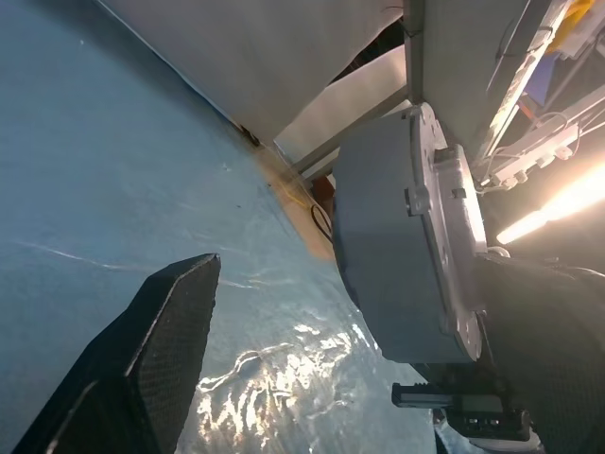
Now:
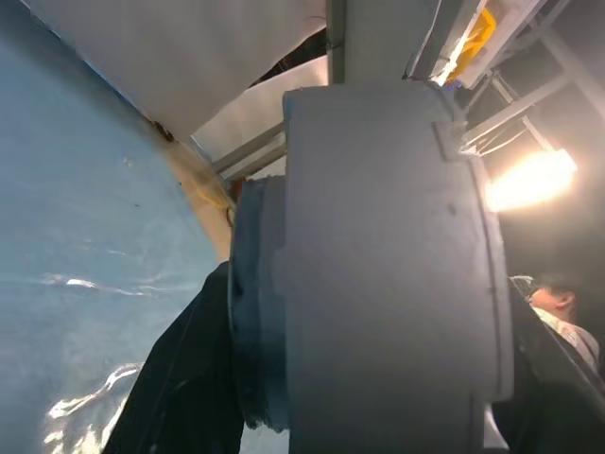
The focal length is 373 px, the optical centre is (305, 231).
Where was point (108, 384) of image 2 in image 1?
[237, 367]
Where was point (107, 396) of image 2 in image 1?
[237, 377]
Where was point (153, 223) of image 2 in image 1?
[252, 222]
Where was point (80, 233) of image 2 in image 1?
[198, 231]
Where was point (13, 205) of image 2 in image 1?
[148, 208]
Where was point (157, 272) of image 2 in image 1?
[261, 268]
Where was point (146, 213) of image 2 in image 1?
[246, 213]
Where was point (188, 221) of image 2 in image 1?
[280, 220]
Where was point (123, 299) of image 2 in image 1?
[238, 291]
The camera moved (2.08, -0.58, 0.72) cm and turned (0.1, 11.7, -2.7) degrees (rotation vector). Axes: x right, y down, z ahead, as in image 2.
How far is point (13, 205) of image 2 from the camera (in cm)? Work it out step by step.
Same point in image 1: (148, 208)
Lens distortion: too large to triangulate
Depth: about 22.8 cm
